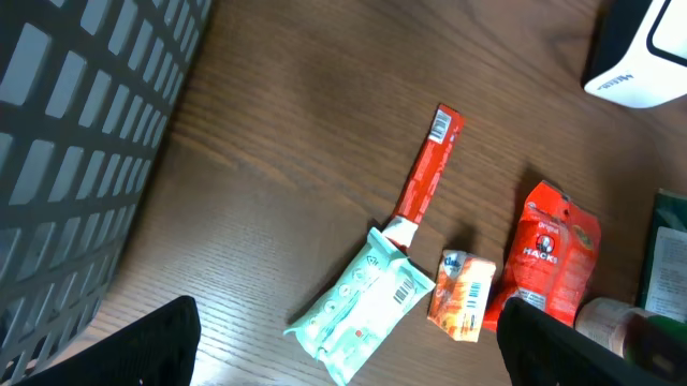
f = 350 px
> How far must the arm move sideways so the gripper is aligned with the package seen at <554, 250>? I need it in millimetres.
200 right
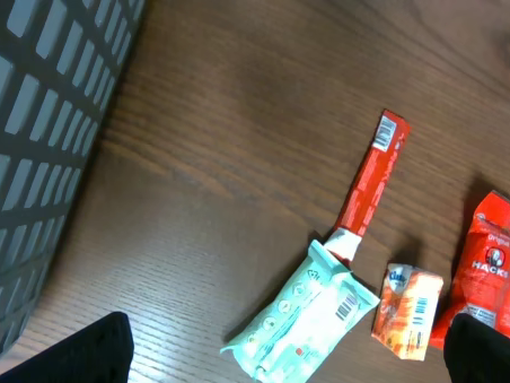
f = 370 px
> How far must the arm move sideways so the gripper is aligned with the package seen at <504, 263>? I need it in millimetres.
200 right
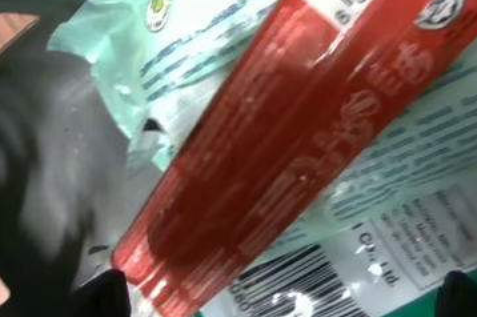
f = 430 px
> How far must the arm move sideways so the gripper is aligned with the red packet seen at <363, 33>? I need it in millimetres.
14 right
